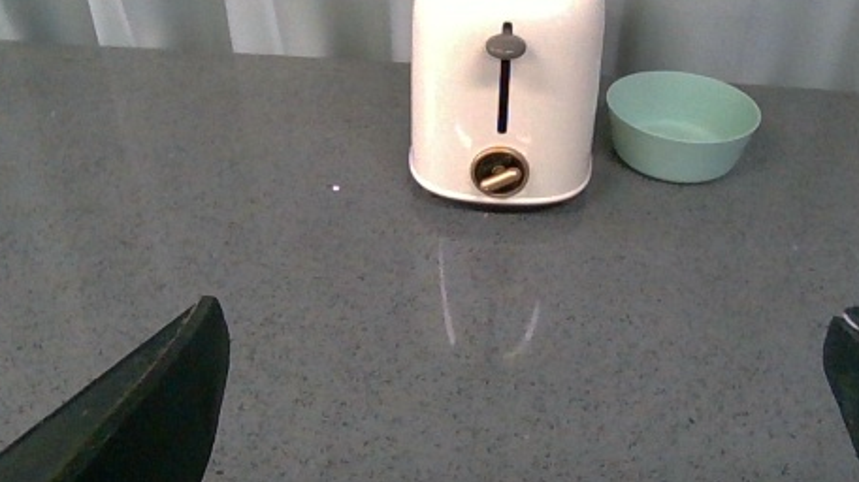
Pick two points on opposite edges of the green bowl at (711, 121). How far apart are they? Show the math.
Actual size ≈ 11.4 cm
Edges: (611, 127), (758, 127)
Size in pixels = 758 − 611 = 147 px
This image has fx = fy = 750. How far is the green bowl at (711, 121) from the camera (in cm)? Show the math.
Depth = focal length × actual size ÷ size in pixels = 750 × 11.4 ÷ 147 = 58.2 cm
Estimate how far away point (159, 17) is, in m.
0.785
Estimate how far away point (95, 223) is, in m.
0.532
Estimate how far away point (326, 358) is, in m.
0.423
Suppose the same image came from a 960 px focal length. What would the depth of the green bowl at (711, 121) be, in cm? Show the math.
Depth = focal length × actual size ÷ size in pixels = 960 × 11.4 ÷ 147 = 74.4 cm
